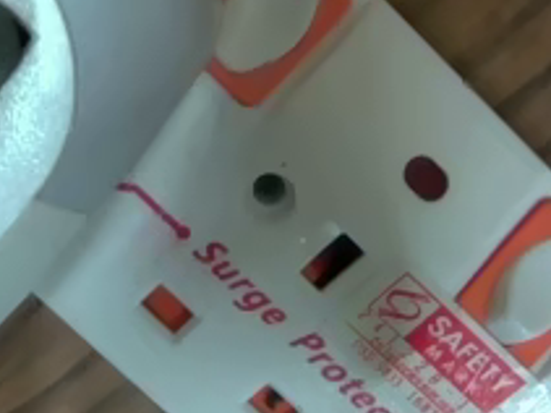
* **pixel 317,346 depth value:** 13 centimeters
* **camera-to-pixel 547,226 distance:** 13 centimeters
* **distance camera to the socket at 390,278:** 12 centimeters
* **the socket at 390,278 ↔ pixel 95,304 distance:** 4 centimeters
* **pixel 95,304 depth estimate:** 13 centimeters
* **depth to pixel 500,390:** 13 centimeters
